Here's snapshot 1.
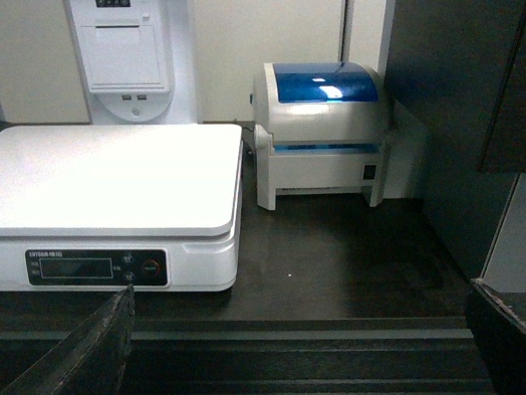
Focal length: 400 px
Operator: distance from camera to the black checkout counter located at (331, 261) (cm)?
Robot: Roughly 45.1 cm from the viewpoint.
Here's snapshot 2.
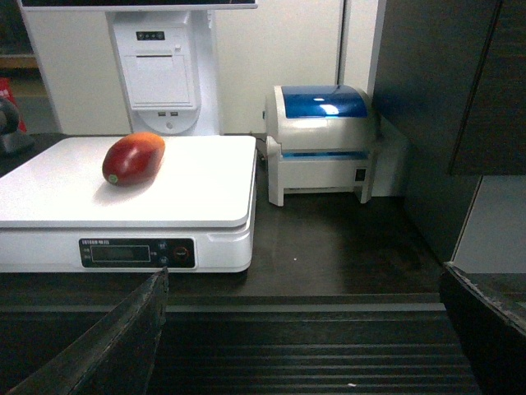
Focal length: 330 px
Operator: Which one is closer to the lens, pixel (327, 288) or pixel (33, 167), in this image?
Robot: It looks like pixel (327, 288) is nearer.
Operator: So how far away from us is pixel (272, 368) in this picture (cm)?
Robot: Estimated at 42.6 cm.
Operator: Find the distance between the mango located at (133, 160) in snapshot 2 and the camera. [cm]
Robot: About 39.7 cm from the camera.
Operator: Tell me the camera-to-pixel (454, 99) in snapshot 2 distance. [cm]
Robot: 27.9 cm from the camera.
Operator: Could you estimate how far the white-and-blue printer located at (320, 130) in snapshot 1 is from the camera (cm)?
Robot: Around 49.7 cm.
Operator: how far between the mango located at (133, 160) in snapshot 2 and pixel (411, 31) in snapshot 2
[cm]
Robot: The distance is about 34.9 cm.
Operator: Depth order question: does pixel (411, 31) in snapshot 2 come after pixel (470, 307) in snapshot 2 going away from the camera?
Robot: yes
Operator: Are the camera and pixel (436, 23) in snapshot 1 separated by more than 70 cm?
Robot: no
